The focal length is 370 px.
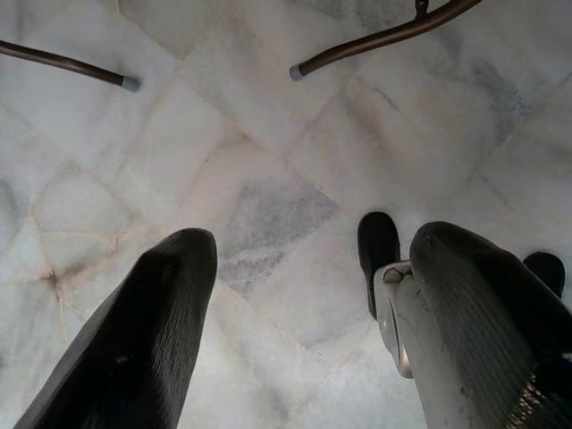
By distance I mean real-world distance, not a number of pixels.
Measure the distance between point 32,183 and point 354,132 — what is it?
2.146 ft

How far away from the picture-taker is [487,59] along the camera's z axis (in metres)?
0.632

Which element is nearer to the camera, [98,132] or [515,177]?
[515,177]

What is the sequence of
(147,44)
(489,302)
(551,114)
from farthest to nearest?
(147,44)
(551,114)
(489,302)

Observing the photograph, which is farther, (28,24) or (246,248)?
(28,24)

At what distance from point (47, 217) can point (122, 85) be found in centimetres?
31.1

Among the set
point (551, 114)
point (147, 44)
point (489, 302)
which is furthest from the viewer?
point (147, 44)

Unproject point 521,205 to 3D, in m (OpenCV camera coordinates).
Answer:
(0.401, -0.014, 0.625)

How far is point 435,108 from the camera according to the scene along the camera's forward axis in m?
0.641

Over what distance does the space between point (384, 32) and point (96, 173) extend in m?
0.589

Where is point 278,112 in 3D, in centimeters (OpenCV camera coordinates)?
(-2.1, -18.7, 67.2)

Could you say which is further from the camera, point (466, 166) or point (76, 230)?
point (76, 230)

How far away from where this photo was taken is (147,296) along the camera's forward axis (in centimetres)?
6.4

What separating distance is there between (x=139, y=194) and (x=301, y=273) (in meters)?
0.349

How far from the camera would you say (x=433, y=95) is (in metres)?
0.641

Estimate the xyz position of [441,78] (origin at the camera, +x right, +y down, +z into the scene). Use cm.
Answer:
(26.8, -24.0, 63.9)

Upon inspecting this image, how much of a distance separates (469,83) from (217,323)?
0.631 metres

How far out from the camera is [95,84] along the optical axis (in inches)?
28.40

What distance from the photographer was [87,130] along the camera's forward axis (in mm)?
722

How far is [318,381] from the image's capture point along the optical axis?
0.662m

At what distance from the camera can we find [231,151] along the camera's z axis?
0.683 m

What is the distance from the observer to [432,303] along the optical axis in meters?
0.093

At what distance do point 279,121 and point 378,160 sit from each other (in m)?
0.195
